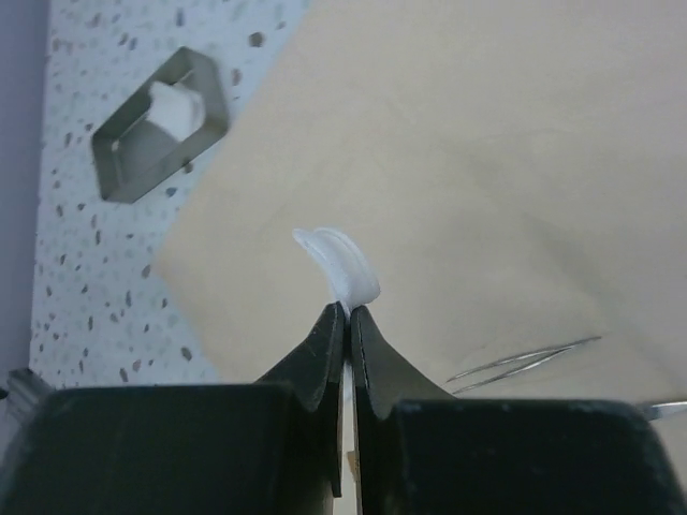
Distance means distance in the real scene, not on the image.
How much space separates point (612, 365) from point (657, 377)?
2.2 cm

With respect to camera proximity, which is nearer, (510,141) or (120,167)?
(510,141)

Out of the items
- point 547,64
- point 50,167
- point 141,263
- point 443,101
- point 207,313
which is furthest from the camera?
point 50,167

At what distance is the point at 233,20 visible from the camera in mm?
402

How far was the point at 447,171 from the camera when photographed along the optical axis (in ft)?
0.955

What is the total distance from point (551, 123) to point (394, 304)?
0.521 feet

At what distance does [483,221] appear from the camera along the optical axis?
0.279m

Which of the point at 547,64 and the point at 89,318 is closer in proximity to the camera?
the point at 547,64

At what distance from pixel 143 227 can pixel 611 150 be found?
0.471 metres

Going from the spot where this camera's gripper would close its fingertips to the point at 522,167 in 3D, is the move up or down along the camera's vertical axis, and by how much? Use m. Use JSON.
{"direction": "up", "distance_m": 0.079}

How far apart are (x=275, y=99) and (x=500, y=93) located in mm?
196

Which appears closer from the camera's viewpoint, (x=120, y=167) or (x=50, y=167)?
(x=120, y=167)

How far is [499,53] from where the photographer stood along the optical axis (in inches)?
10.58

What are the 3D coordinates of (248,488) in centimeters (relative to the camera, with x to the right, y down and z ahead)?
(-0.7, 1.6, 2.9)

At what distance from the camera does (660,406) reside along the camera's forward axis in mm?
230

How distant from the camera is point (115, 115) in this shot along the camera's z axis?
472mm

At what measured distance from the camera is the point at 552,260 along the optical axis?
25.7cm

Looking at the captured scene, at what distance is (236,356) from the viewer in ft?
1.351

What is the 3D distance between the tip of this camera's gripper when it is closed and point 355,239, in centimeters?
18.8

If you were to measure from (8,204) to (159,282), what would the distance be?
14.59 inches

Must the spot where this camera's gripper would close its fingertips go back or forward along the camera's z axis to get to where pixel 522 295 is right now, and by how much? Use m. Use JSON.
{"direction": "forward", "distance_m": 0.118}

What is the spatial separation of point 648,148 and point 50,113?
73.3 cm

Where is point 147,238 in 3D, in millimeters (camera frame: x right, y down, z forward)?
(-239, -30, 490)

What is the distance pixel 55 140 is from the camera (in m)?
0.609

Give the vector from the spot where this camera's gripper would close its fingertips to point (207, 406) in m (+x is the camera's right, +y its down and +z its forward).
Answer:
(-0.010, -0.007, -0.116)

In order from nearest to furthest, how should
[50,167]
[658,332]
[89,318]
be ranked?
[658,332] → [89,318] → [50,167]

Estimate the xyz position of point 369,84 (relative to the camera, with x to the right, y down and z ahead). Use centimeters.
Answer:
(1.3, -13.7, 32.1)
